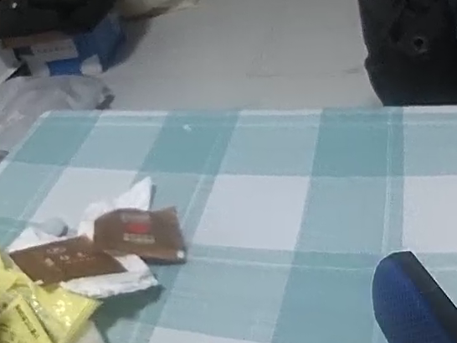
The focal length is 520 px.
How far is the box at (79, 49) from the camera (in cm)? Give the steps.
Real span ≈ 33.1 cm
Endpoints: (24, 64), (124, 37)
Apparent span = √((124 − 24)² + (64 − 37)²) = 104 px
Distance from the camera = focal length × real span / apparent span = 520 × 33.1 / 104 = 165.5 cm
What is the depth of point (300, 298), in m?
0.288
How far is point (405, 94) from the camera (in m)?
0.530
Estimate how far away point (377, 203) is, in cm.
32.9
